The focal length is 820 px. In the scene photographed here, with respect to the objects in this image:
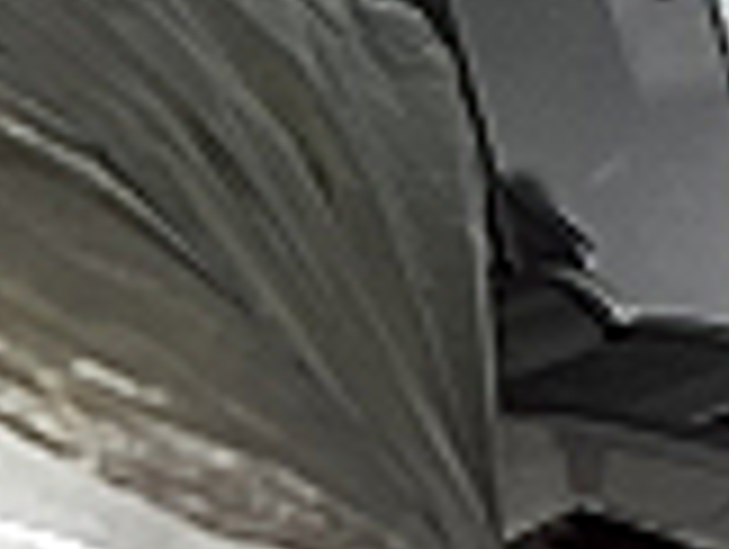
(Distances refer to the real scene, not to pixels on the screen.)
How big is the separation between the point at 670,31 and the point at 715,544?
459 mm

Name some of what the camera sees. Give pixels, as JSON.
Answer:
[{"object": "trash bag", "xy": [121, 166]}]

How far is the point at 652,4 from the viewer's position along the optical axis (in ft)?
2.025

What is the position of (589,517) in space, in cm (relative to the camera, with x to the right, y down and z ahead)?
(7.4, 8.3, 29.4)

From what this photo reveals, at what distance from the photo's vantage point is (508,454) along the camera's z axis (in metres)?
0.288

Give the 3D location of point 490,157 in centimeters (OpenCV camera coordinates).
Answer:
(7.5, -7.3, 53.5)

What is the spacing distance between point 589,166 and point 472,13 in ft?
0.416

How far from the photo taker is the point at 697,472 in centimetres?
25.4

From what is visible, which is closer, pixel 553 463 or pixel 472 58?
pixel 553 463

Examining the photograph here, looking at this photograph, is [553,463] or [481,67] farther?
[481,67]

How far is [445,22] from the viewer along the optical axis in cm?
54.1

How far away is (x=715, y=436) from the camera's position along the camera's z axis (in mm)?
255

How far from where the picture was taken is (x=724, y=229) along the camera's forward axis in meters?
0.641

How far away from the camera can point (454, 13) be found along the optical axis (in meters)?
0.540

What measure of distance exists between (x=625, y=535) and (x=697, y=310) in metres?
0.364

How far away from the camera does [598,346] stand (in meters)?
0.379

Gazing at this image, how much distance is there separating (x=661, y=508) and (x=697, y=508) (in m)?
0.010
